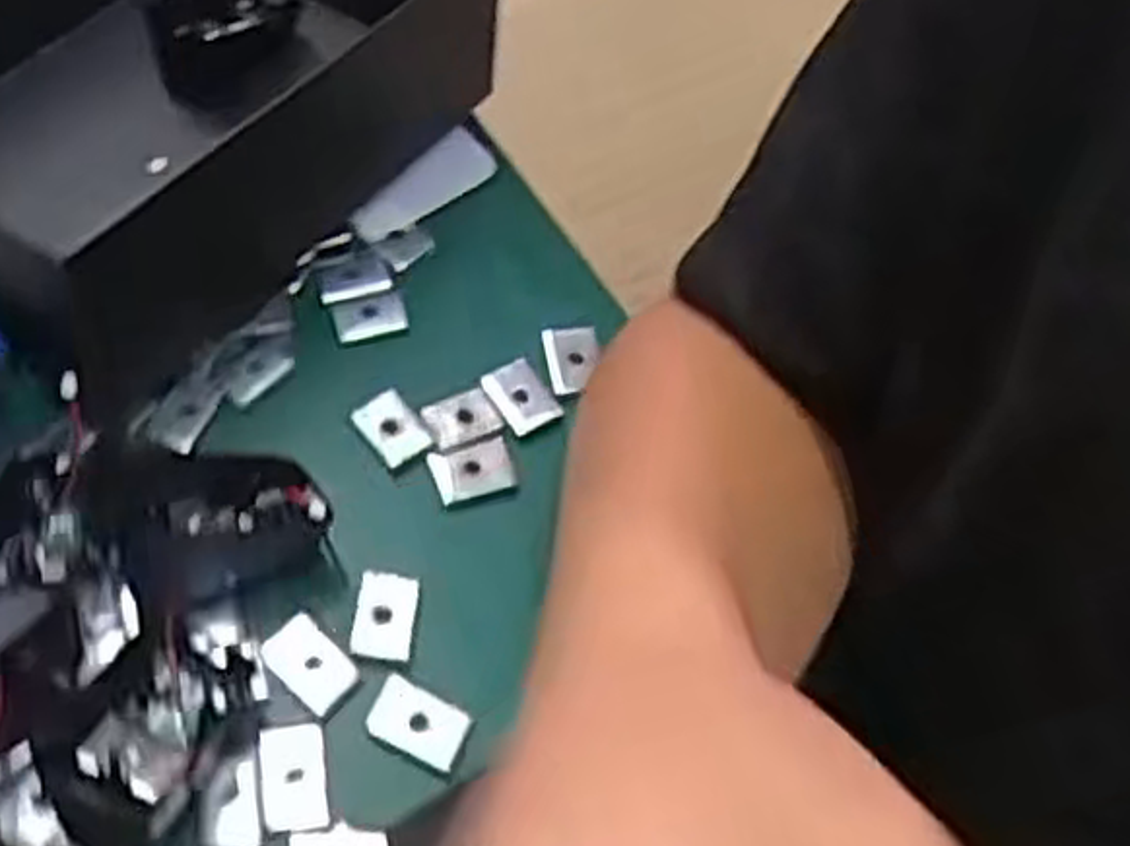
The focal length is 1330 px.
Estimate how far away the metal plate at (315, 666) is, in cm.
43.0
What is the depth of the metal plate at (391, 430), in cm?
48.8
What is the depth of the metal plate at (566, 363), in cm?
50.8
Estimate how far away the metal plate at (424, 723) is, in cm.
41.9
